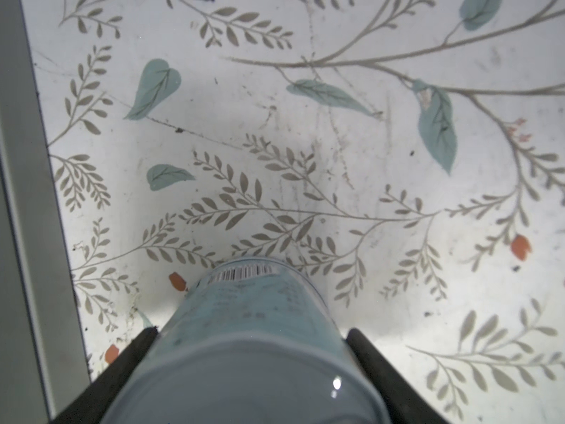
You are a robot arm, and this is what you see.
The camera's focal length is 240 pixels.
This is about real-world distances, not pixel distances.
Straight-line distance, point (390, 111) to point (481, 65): 4.1 cm.
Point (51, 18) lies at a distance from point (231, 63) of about 9.2 cm.
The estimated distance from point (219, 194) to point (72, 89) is 8.7 cm.
